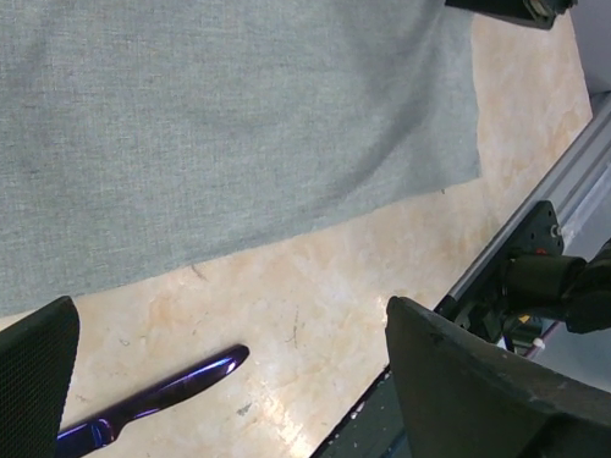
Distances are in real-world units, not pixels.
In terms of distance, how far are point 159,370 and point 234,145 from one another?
15.1 cm

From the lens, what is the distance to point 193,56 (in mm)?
319

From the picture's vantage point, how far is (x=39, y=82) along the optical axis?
0.26 meters

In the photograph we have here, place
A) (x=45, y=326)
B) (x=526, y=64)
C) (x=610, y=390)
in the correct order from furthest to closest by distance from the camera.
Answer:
1. (x=610, y=390)
2. (x=526, y=64)
3. (x=45, y=326)

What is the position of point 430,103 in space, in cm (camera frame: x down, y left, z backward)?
(-10.7, -10.5, -47.2)

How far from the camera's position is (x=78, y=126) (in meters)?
0.28

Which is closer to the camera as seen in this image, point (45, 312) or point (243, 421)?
point (45, 312)

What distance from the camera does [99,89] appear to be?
28.2 cm

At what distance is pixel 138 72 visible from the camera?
29.6cm

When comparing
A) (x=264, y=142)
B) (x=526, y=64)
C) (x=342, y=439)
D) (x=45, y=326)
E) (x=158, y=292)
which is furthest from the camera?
(x=526, y=64)

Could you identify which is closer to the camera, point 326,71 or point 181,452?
point 181,452

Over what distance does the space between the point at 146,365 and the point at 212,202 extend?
11.0 centimetres

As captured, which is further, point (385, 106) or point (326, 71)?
point (385, 106)

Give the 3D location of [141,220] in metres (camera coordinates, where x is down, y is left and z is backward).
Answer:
(-0.005, 0.097, -0.303)

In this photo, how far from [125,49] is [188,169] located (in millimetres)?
78

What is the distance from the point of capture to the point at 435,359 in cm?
11.6

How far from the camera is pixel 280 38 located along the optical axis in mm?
362

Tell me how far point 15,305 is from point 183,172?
4.88 inches

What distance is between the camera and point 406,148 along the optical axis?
1.494 feet

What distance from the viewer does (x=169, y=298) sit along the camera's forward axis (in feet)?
1.04

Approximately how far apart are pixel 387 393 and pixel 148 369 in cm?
22.7

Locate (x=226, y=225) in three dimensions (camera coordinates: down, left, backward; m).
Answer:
(-0.002, 0.052, -0.342)

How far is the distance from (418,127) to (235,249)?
0.21 meters
